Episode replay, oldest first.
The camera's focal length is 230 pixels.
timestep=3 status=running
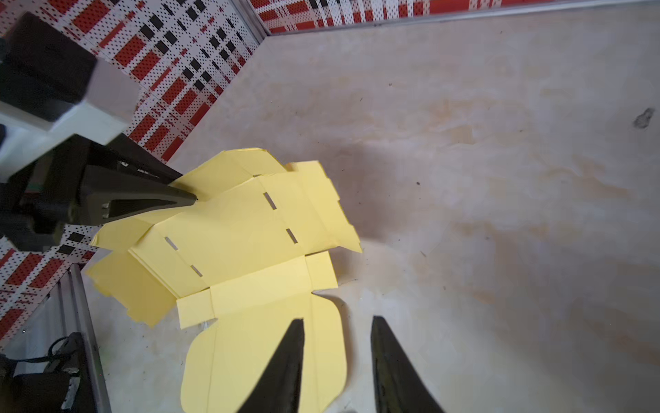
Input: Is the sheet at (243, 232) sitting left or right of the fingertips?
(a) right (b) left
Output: b
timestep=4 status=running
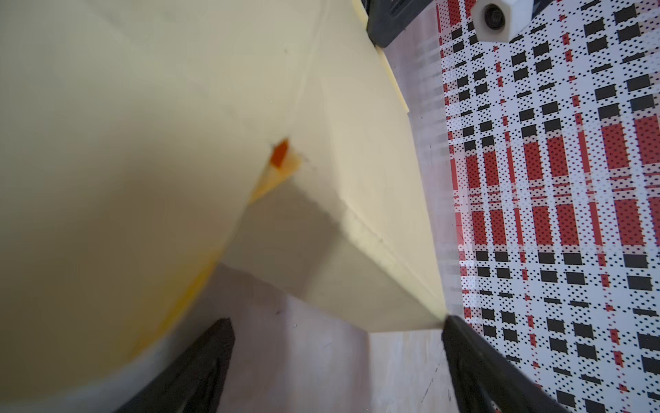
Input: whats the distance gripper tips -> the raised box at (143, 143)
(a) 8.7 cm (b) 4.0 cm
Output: a
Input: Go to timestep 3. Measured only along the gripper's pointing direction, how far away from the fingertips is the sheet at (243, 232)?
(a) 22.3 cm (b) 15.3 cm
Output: b
